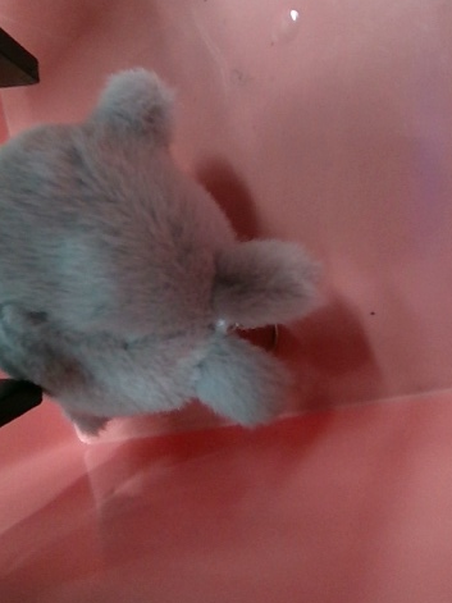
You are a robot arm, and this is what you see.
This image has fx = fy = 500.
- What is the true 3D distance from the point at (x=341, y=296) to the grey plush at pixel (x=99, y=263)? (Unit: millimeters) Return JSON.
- {"answer_mm": 67}
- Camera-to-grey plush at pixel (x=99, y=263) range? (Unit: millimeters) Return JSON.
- {"answer_mm": 115}
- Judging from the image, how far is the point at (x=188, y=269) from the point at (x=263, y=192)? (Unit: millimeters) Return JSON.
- {"answer_mm": 43}
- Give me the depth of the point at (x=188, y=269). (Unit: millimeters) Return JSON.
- {"answer_mm": 122}
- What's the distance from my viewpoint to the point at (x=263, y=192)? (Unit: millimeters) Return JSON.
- {"answer_mm": 151}
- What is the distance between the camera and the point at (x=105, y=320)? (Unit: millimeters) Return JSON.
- {"answer_mm": 119}
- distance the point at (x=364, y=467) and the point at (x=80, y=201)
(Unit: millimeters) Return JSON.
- {"answer_mm": 88}
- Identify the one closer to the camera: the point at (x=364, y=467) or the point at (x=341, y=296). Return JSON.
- {"answer": "point at (x=364, y=467)"}
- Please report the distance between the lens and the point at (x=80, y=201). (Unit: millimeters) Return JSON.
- {"answer_mm": 115}
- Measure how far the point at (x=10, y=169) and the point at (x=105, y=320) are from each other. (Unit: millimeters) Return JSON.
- {"answer_mm": 43}
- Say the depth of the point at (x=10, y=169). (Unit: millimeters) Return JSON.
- {"answer_mm": 116}
